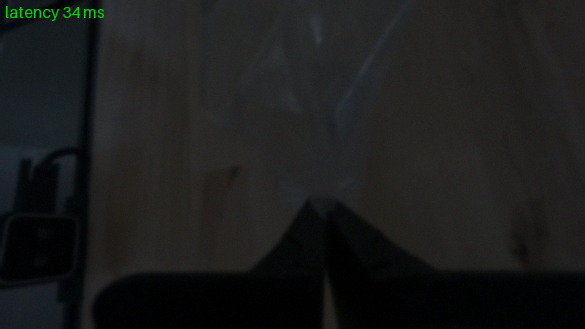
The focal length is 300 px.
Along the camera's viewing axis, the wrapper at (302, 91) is seven inches out.
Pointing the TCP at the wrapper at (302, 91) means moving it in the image up.
